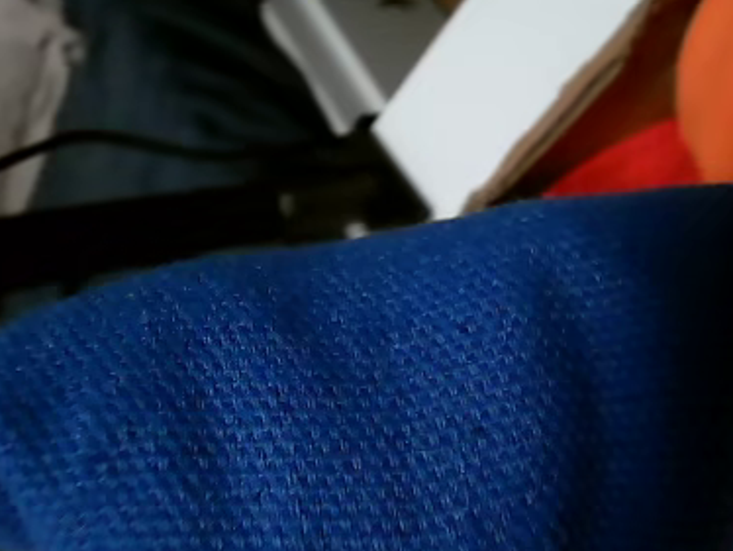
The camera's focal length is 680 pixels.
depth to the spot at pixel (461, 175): 10 inches
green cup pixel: Not in frame
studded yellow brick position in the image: Not in the image
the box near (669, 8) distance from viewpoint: 5 inches
